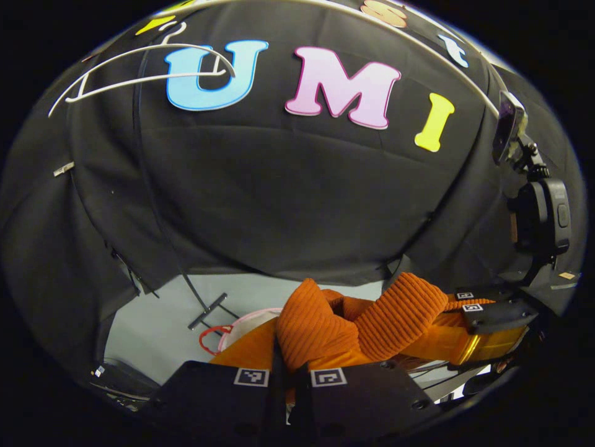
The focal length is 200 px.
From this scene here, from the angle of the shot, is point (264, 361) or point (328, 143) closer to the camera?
point (264, 361)

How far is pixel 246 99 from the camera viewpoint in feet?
1.498

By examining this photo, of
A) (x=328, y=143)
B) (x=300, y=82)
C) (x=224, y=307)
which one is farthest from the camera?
(x=224, y=307)

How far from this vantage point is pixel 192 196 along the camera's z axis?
67.3 centimetres

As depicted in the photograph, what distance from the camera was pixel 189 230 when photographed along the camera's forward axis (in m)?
0.805

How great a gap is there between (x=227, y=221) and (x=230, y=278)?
0.565m

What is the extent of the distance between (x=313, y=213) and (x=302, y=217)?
47mm

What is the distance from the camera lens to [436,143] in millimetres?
544

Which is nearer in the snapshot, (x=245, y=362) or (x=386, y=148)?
(x=245, y=362)

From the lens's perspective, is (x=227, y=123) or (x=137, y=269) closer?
(x=227, y=123)

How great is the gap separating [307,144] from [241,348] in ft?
1.992

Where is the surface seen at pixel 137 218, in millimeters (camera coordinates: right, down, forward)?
(-769, -33, 730)

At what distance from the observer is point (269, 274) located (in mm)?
1138

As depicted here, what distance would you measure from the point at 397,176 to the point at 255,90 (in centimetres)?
58.3

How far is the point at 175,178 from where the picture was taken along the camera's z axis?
60.8cm

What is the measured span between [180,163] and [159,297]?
936 millimetres

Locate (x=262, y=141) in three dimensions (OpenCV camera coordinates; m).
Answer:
(-0.106, -0.286, 0.557)

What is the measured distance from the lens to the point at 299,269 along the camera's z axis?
1.049 m

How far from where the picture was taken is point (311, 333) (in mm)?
94

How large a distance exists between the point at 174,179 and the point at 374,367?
77.7 centimetres

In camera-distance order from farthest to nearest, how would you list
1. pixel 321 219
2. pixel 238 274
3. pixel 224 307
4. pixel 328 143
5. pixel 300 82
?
pixel 238 274 → pixel 224 307 → pixel 321 219 → pixel 328 143 → pixel 300 82

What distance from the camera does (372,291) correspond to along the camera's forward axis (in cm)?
113.4

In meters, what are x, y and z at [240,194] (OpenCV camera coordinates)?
(-0.204, -0.119, 0.687)
